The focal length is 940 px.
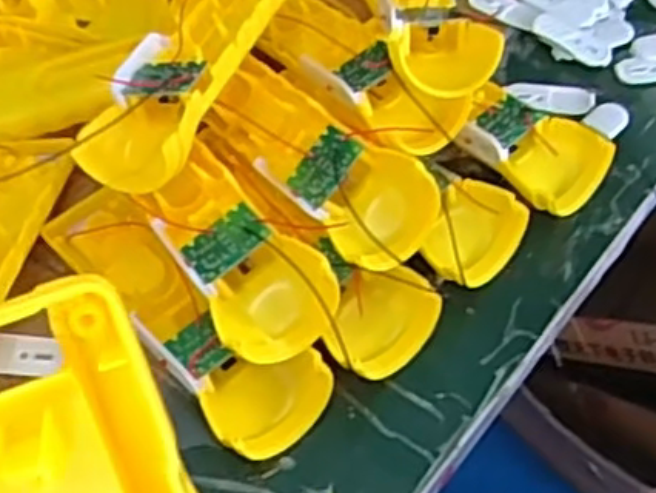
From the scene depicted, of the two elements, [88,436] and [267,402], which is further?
[267,402]

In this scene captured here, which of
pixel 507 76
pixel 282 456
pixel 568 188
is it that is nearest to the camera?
pixel 282 456

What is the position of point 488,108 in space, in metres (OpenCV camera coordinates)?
(0.082, -0.070, 0.472)

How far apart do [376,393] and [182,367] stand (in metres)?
0.08

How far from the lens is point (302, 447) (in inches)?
15.90

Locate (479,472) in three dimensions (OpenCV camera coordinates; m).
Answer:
(0.183, 0.273, 1.120)

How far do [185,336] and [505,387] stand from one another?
14.1cm

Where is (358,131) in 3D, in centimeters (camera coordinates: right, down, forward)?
(1.4, -5.4, 44.0)

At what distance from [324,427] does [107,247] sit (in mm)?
141

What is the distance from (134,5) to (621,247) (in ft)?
1.02

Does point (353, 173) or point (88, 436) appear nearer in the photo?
point (88, 436)

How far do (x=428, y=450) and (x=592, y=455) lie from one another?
0.60m

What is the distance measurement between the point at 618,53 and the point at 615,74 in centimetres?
1.5

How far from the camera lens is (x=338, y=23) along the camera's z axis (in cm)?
50.7

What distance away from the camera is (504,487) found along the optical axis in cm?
110.5

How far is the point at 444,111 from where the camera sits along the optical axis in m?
0.45

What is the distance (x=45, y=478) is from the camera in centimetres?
13.2

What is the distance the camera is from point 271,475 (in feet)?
1.31

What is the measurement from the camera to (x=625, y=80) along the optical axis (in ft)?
1.67

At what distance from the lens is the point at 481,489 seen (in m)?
1.12

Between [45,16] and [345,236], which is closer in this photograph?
[345,236]

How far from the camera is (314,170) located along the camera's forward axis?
427 millimetres

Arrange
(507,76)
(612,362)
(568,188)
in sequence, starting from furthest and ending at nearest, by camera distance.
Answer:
(612,362), (507,76), (568,188)
